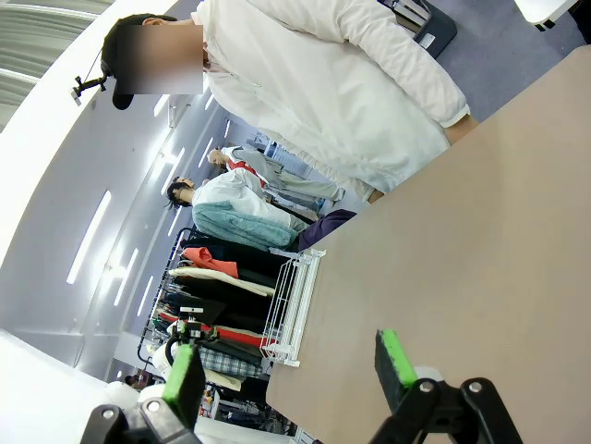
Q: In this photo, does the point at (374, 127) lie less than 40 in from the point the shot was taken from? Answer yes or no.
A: yes
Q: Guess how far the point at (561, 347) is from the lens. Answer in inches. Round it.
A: 11 in.
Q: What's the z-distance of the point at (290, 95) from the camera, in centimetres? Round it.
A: Around 67 cm.
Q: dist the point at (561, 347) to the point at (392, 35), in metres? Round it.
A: About 0.56 m apart.
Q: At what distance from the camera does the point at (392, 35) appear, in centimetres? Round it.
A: About 52 cm from the camera.
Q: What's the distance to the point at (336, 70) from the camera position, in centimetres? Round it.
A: 62 cm.
